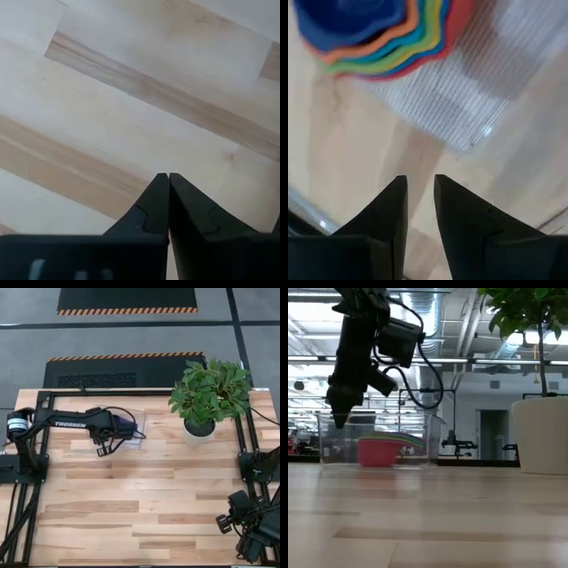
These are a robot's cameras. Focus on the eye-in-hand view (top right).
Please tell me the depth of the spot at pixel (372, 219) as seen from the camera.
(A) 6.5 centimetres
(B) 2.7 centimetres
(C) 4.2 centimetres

(A)

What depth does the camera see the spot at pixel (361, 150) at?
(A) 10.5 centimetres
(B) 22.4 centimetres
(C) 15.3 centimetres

(B)

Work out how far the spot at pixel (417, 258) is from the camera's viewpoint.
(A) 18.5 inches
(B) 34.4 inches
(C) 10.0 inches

(C)

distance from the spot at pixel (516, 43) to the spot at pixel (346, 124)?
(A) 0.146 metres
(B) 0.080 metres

(A)

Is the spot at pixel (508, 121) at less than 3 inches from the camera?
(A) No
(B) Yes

(A)

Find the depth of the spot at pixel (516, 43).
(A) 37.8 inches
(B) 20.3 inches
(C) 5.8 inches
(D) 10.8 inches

(C)

